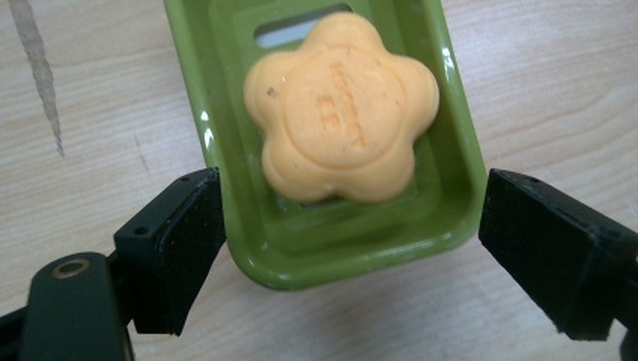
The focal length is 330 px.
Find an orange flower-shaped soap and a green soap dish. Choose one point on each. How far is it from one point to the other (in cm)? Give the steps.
Orange flower-shaped soap: at (342, 98), depth ≈ 8.4 cm
Green soap dish: at (301, 245), depth ≈ 12.4 cm
Offset across the image ≈ 4.7 cm
Depth offset = 12.4 - 8.4 = 4.0 cm
Total distance = √(offset across the image² + depth offset²) = √(4.7² + 4.0²) = 6.2 cm
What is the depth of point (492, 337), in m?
0.145
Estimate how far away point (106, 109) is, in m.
0.149
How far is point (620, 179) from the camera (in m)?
0.144
